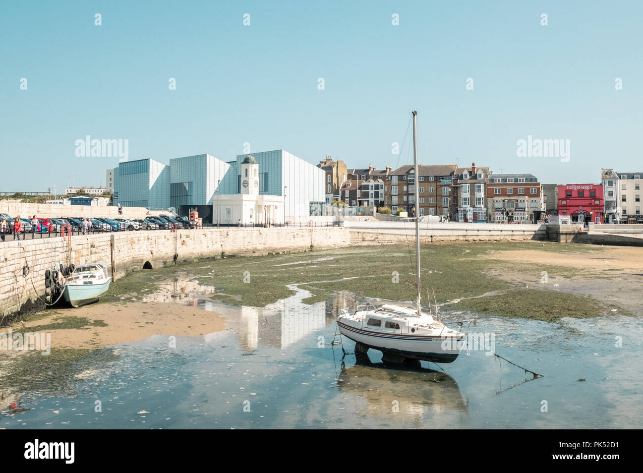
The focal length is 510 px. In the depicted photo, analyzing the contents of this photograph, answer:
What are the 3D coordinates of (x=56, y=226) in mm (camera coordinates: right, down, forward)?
(-22797, -828, 44042)

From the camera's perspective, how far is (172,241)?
181 feet

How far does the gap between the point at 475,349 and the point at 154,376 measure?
41.2ft

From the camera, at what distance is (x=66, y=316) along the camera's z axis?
2618 centimetres

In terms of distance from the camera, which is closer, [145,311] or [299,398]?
[299,398]

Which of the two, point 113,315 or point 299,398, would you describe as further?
point 113,315

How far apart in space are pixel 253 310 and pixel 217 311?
2.01 metres

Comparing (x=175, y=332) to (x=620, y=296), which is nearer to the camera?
(x=175, y=332)

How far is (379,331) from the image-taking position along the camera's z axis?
19.6m

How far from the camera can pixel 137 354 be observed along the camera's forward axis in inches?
800

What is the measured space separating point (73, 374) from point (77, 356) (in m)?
2.25

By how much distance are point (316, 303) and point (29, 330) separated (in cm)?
1541

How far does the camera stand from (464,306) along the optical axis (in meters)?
29.9

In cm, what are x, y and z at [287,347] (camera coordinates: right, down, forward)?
(-141, 466, 2145)

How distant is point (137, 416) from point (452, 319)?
55.7 feet

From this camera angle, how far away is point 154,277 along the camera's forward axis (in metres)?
44.0

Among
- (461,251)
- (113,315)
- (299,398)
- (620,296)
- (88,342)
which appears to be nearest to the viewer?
(299,398)

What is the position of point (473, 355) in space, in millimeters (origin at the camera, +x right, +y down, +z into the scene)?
(6010, 4705, 20294)

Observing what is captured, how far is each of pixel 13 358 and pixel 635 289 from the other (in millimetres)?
36564

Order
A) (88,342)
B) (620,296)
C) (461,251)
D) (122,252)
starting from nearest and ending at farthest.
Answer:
(88,342), (620,296), (122,252), (461,251)

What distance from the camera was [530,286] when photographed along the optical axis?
36586 mm

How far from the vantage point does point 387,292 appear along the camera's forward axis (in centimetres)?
3456

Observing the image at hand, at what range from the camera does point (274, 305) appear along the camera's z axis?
101 feet
